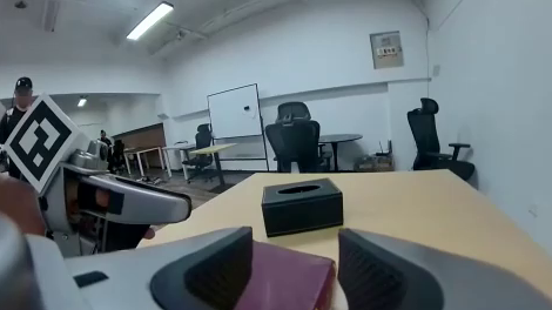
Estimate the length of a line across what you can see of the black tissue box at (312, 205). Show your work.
Actual span ≈ 20.0 cm
Edge pixels: (262, 212), (342, 201)
Span in the image = √((342 − 262)² + (212 − 201)²) = 81 px
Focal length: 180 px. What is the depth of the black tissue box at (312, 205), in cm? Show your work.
Distance from the camera = focal length × actual span ÷ span in the image = 180 × 20.0 ÷ 81 = 44.4 cm
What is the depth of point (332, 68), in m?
2.570
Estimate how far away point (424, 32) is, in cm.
200.2
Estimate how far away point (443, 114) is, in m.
1.984
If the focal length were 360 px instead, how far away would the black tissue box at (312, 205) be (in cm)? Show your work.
Distance from the camera = focal length × actual span ÷ span in the image = 360 × 20.0 ÷ 81 = 88.9 cm
